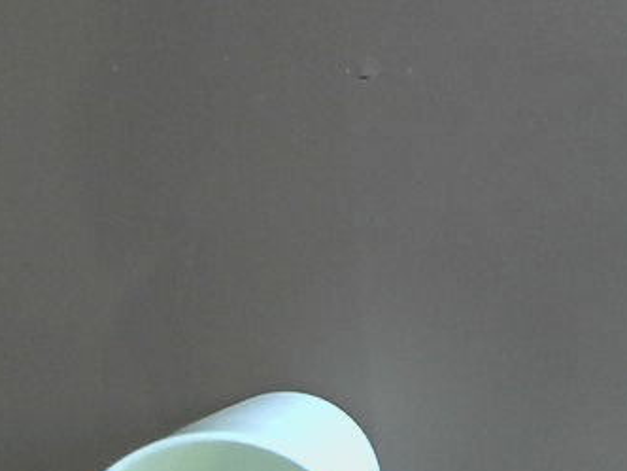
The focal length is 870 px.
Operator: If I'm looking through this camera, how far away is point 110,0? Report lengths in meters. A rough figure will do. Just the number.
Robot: 0.28
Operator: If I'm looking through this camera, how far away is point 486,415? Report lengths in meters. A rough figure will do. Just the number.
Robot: 0.27
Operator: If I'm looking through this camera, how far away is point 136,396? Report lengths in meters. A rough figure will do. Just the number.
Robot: 0.28
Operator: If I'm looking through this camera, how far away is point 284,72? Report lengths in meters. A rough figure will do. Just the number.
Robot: 0.27
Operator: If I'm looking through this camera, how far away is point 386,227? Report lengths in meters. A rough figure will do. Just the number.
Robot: 0.27
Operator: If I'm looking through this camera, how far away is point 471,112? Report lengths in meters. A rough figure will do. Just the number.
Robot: 0.26
